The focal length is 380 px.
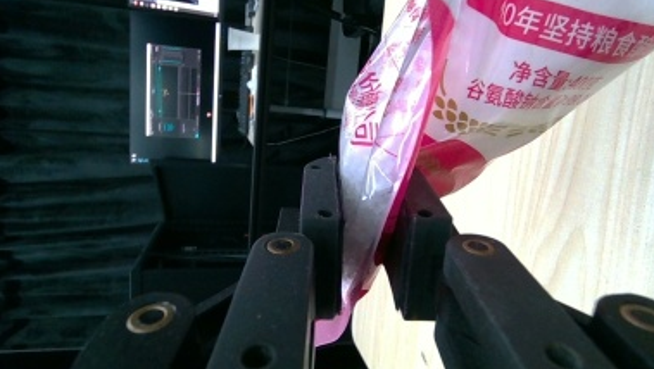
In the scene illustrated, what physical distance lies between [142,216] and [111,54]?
0.847 metres

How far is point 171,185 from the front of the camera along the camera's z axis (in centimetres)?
177.9

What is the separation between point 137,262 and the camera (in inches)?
60.15

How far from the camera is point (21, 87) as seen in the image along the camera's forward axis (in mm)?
1874

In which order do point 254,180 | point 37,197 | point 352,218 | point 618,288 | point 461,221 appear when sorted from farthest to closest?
point 37,197 > point 254,180 > point 461,221 > point 618,288 > point 352,218

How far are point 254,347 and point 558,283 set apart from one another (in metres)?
0.251

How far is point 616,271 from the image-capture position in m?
0.203

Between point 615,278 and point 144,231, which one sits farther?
point 144,231

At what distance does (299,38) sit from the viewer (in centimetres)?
196.7

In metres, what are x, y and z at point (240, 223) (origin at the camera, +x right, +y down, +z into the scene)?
(-0.449, 0.203, 1.965)

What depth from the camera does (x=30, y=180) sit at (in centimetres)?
194.1

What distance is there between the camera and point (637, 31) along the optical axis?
9.9 cm

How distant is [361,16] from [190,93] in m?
0.840

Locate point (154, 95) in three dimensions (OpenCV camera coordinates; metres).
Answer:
(-0.732, -0.377, 1.607)

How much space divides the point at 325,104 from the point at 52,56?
4.528 ft

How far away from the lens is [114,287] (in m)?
2.088

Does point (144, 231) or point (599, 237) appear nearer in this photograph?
point (599, 237)

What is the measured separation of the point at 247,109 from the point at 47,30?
3.930 feet

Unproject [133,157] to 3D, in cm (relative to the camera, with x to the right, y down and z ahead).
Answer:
(-83.5, -11.6, 163.5)

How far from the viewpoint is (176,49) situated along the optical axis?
1.594 meters

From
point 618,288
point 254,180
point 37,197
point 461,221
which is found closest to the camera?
point 618,288

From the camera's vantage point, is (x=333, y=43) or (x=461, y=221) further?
(x=333, y=43)

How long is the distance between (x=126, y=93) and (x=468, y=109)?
2179 millimetres
